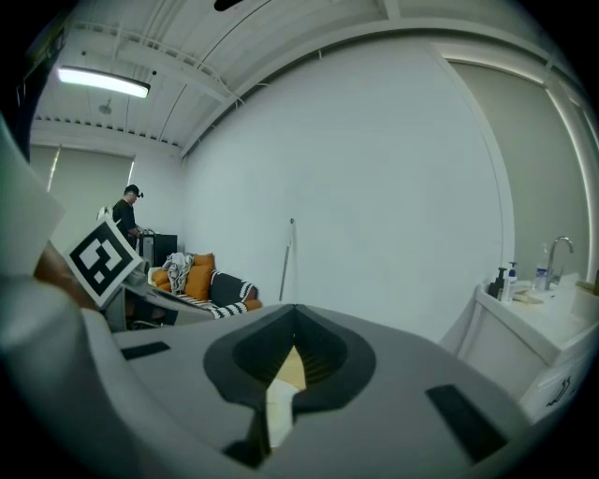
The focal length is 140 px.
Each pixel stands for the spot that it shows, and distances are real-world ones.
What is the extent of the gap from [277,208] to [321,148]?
461mm

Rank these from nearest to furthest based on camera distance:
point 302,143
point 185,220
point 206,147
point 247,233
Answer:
point 302,143 → point 247,233 → point 206,147 → point 185,220

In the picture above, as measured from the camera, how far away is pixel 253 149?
1.064 meters

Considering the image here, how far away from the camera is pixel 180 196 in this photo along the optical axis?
7.098ft

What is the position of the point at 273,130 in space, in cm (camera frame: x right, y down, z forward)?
(-20.4, -83.9, 94.8)

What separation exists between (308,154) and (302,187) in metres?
0.213

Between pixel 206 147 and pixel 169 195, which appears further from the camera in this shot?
pixel 169 195

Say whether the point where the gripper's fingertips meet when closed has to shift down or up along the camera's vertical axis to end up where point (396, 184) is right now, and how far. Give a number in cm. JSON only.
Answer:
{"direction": "up", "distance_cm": 29.5}

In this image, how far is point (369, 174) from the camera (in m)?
0.619

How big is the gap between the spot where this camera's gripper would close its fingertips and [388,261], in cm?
62.7

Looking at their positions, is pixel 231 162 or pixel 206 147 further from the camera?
pixel 206 147

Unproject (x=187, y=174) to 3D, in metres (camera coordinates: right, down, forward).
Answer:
(-2.035, -1.143, 2.051)

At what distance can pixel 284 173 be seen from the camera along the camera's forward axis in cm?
88.7

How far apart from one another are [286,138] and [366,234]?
83.1 cm

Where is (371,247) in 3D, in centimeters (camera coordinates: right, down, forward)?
(33.3, 4.7, 62.0)

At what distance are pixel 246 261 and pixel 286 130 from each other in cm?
104.1

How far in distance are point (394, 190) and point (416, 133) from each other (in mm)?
332

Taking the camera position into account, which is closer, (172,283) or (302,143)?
(302,143)

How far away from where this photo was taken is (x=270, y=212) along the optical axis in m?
0.947

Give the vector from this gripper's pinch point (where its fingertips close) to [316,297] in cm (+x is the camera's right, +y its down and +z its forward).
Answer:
(10.3, 29.1, 65.6)

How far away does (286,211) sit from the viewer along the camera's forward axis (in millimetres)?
873

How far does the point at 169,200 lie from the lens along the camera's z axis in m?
2.014

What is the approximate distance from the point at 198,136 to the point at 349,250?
2.667 m

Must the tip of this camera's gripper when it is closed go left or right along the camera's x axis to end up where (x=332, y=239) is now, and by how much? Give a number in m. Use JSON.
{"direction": "right", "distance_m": 0.177}

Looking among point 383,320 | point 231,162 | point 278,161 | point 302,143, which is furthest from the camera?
point 231,162

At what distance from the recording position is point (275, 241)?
0.919 meters

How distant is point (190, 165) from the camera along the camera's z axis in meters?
1.998
